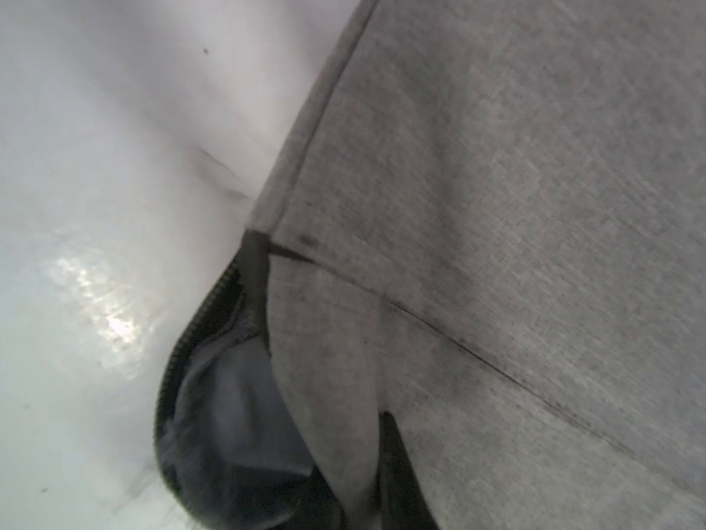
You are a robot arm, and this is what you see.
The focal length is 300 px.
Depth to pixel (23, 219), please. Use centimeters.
7.3 cm

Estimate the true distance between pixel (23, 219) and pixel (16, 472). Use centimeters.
6.0 cm

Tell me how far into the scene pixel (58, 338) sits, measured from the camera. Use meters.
0.079 m

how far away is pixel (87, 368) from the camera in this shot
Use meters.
0.082 m

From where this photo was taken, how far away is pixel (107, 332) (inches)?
3.2 in

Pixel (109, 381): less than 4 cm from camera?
Nope

